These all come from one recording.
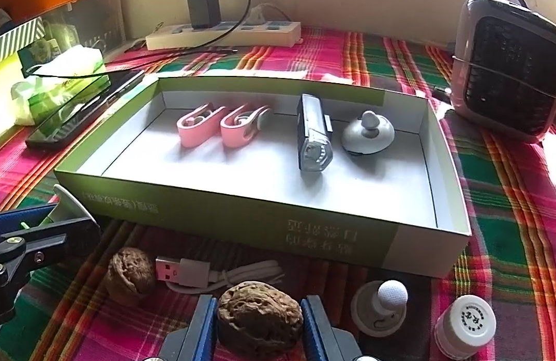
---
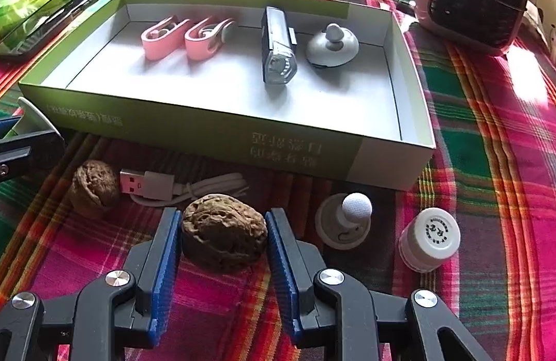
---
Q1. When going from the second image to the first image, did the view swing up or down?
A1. Up

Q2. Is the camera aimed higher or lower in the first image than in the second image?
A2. Higher

